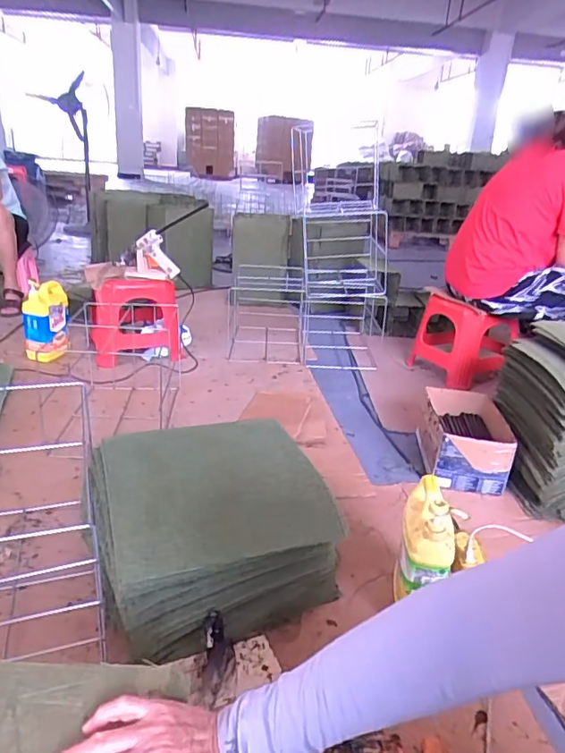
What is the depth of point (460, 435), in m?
1.269
